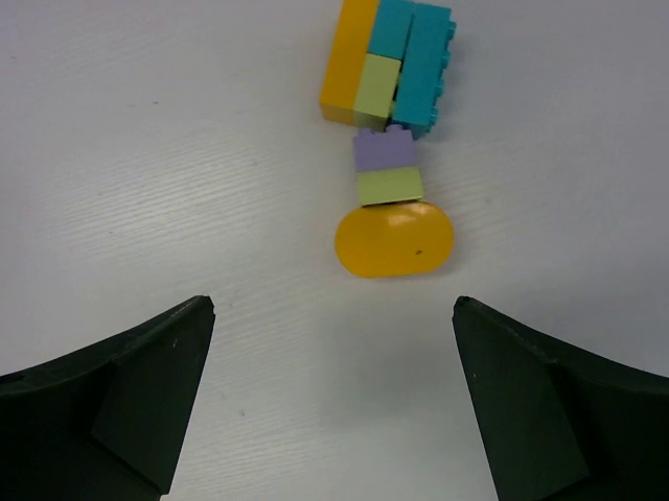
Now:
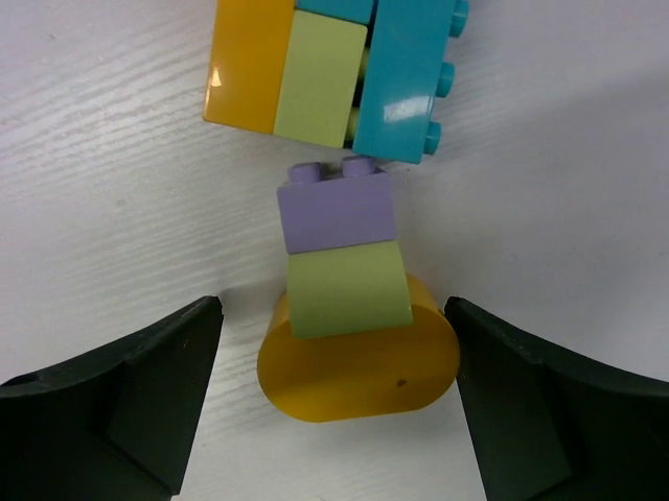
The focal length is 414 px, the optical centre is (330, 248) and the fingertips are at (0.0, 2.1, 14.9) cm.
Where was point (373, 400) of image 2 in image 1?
[401, 263]
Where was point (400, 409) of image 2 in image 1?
[417, 271]
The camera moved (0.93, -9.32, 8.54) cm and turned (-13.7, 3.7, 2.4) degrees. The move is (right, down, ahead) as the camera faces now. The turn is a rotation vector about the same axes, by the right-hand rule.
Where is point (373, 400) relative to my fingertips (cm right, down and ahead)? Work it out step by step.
In image 1: (401, 263)
Lens distortion: small
With the camera's turn undone = (401, 263) rotated by (13.7, -3.7, -2.4) degrees = (373, 161)
Parallax in y = 161 − 400 = -239 px
Pixels from centre = 161 − 248 = -87 px
Depth = (focal length × move down − pixels from centre × move ahead) / parallax = (414 × (-9.32) − (-87) × 8.54) / (-239) = (-3858.48 − (-742.98)) / (-239) = -3115.5 / (-239) = 13.0 cm
Right of the camera = (x − centre x) × depth / focal length = (373 − 330) × 13.0 / 414 = 1.4 cm
Down from the camera = (y − centre y) × depth / focal length = (400 − 248) × 13.0 / 414 = 4.8 cm
Offset = (right, down, depth) − fingertips = (1.4, 4.8, 13.0) − (0.0, 2.1, 14.9) = (1.4, 2.7, -1.9) cm
Would closing now pinch that exact spot? maybe
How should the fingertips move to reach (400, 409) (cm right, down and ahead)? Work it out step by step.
In image 1: (417, 271)
Lens distortion: small
With the camera's turn undone = (417, 271) rotated by (13.7, -3.7, -2.4) degrees = (389, 168)
Parallax in y = 168 − 409 = -241 px
Pixels from centre = 168 − 248 = -80 px
Depth = (focal length × move down − pixels from centre × move ahead) / parallax = (414 × (-9.32) − (-80) × 8.54) / (-241) = (-3858.48 − (-683.2)) / (-241) = -3175.28 / (-241) = 13.2 cm
Right of the camera = (x − centre x) × depth / focal length = (400 − 330) × 13.2 / 414 = 2.2 cm
Down from the camera = (y − centre y) × depth / focal length = (409 − 248) × 13.2 / 414 = 5.1 cm
Offset = (right, down, depth) − fingertips = (2.2, 5.1, 13.2) − (0.0, 2.1, 14.9) = (2.2, 3.0, -1.7) cm
Would closing now pinch that exact spot? maybe
